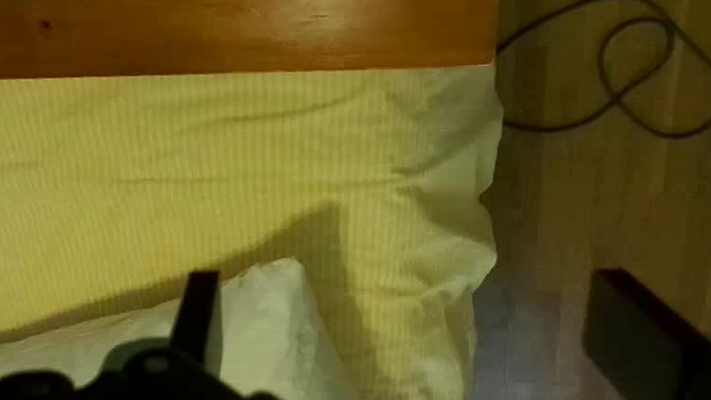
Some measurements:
Q1. Tell me the distance from the camera to point (x=313, y=28). (Unit: inches)
A1. The range from the camera to point (x=313, y=28) is 16.5 inches.

Q2. Camera distance of point (x=245, y=245)? (Unit: inches)
A2. Along the camera's viewing axis, point (x=245, y=245) is 24.2 inches out.

Q3. Could you work out the distance between point (x=313, y=28) and point (x=553, y=313)? (Unit: inches)
A3. The 3D distance between point (x=313, y=28) and point (x=553, y=313) comes to 52.3 inches.

Q4. Checking: how far is point (x=159, y=93) from my camera right now? (Unit: inches)
A4. Point (x=159, y=93) lies at roughly 22.0 inches from the camera.

Q5. Determine whether point (x=203, y=149) is positioned at a distance of less than 9 inches from the camera.
A5. No.

Q6. Which is closer: point (x=534, y=105), point (x=553, y=313)?
A6. In the depth comparison of point (x=534, y=105) and point (x=553, y=313), the closer one is point (x=534, y=105).

